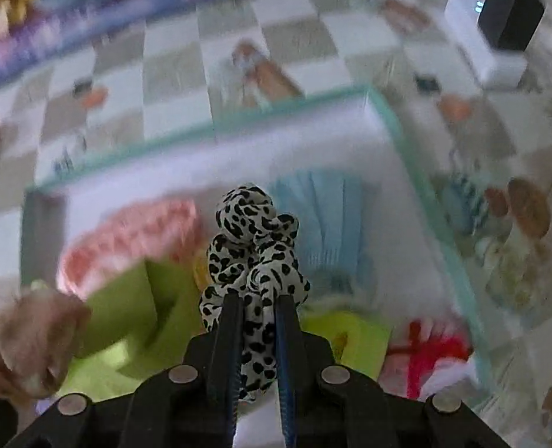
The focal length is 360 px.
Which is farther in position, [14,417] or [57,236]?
[57,236]

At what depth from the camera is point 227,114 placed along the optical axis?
0.285 metres

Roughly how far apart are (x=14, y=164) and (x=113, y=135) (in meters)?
0.125

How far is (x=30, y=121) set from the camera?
31.7 centimetres

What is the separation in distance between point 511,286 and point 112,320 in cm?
25.6

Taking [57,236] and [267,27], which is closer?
[57,236]

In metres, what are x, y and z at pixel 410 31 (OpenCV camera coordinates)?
(0.136, -0.189, 0.304)

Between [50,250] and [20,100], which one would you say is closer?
[50,250]

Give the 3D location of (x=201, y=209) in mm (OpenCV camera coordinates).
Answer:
(-53, -10, 253)

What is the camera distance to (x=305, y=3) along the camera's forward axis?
13.14 inches

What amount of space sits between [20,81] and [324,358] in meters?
0.476

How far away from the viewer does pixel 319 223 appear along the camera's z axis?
21.1cm

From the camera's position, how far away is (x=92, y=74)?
328 mm

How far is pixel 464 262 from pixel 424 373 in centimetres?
8.5

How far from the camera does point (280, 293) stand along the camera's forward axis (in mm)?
126

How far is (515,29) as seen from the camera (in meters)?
0.228

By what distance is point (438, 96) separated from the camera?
0.275 m
